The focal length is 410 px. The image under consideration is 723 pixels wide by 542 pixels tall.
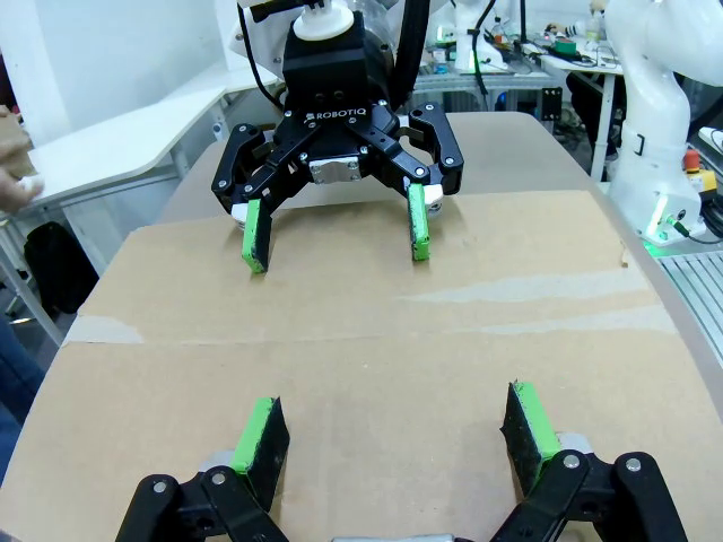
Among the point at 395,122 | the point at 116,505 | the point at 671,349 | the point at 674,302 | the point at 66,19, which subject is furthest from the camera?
the point at 66,19

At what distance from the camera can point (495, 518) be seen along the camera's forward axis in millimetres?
116

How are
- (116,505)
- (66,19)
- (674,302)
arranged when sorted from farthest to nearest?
(66,19) → (674,302) → (116,505)

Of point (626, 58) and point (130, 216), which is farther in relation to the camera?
point (130, 216)

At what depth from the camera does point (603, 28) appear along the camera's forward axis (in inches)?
61.44

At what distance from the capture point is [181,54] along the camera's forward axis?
210.4cm

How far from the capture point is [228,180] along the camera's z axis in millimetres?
239

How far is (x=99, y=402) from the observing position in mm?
169

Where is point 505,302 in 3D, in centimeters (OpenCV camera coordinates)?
(7.1, 1.2, 19.4)

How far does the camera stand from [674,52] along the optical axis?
1.230 ft

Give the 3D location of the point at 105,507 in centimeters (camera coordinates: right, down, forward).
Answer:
(-10.2, 9.2, 12.3)

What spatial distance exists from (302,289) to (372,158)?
9.3cm

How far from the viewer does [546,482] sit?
79 millimetres

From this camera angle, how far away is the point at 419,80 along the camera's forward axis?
1439 mm

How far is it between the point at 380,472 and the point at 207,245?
0.19 meters

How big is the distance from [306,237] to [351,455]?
0.15m

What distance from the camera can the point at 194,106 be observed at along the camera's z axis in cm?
97.4

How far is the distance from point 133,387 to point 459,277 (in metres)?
0.18

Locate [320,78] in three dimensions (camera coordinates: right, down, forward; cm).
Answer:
(-2.5, -12.0, 22.7)

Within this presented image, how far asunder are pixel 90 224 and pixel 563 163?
71.41 inches

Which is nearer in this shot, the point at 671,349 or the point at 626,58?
the point at 671,349

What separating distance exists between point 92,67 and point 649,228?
1.98 metres

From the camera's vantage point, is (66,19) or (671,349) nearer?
(671,349)
